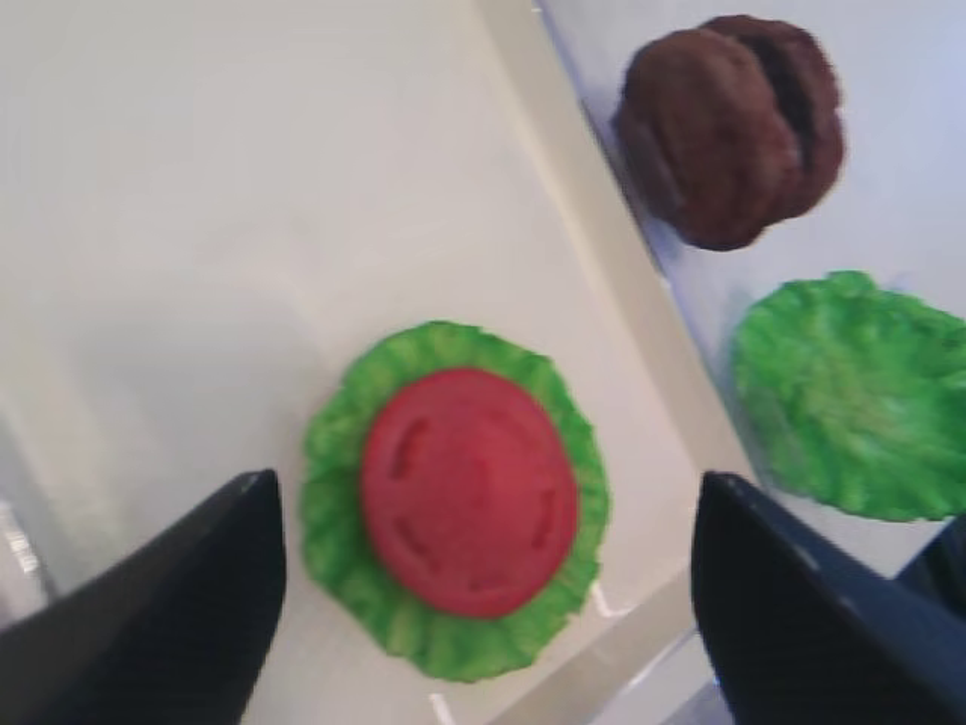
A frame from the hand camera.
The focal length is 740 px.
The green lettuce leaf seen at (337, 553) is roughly 11.7 cm across.
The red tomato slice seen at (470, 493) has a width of 6.8 cm.
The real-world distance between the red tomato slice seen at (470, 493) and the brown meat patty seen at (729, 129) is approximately 17.0 cm.
